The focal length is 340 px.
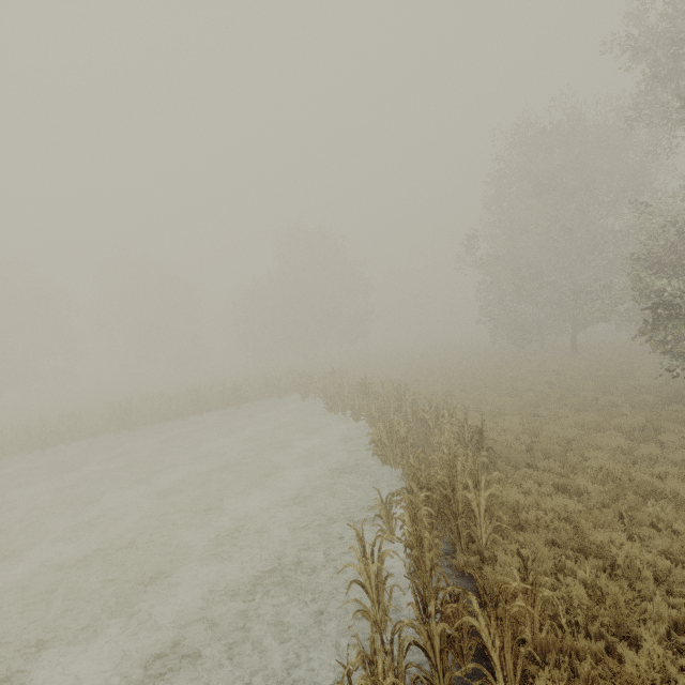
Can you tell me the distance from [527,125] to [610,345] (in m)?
19.7

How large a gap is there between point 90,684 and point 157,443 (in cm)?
1410

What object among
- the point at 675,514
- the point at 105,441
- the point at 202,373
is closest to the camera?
the point at 675,514

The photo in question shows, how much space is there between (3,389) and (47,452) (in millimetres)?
23547

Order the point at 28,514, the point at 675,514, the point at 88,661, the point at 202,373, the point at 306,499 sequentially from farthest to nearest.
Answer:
the point at 202,373
the point at 28,514
the point at 306,499
the point at 675,514
the point at 88,661

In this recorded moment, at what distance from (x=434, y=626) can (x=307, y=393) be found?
20892mm

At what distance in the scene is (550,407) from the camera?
1480 cm

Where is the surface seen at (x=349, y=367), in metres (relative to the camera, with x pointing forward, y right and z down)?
(33.69, 0.68, 2.47)

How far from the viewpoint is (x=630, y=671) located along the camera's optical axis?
4102mm

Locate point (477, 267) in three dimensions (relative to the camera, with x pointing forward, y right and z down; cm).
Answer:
(2619, 1035, -577)

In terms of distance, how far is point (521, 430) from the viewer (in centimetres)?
1233

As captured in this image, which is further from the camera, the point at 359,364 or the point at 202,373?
the point at 202,373

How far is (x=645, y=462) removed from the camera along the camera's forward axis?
9.18m

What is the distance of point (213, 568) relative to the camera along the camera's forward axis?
8.30 metres

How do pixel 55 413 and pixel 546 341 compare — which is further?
pixel 546 341

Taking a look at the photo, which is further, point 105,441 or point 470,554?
point 105,441

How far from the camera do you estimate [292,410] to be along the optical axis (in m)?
22.4

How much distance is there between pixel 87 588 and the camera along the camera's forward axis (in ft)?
27.0

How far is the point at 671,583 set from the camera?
559 centimetres

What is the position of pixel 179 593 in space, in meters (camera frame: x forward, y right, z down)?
(7.62, -3.63, 5.58)
